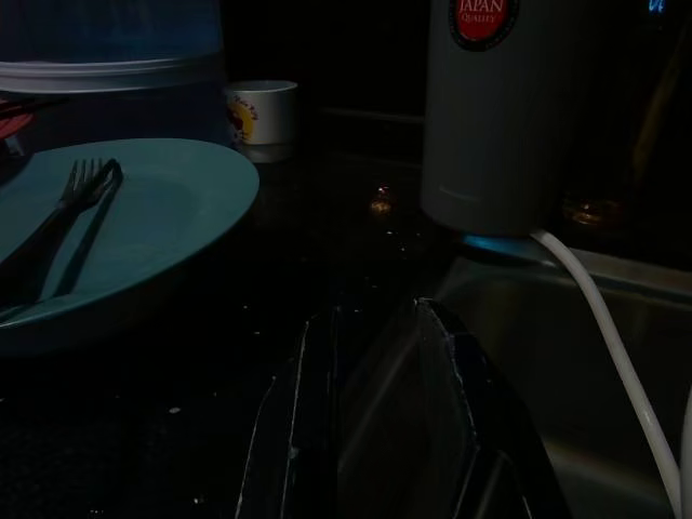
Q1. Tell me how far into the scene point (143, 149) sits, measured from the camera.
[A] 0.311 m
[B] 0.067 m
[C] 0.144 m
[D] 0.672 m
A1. A

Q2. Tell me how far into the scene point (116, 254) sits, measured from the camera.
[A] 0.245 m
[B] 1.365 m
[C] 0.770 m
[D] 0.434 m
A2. A

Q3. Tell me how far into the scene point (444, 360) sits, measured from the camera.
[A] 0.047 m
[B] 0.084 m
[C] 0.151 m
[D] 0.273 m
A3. B

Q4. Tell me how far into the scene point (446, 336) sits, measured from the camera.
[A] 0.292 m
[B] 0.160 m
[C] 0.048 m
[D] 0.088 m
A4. D

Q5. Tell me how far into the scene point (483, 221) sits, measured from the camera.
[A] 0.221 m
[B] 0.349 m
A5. B

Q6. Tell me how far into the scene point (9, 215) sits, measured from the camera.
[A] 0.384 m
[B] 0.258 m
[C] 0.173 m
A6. B

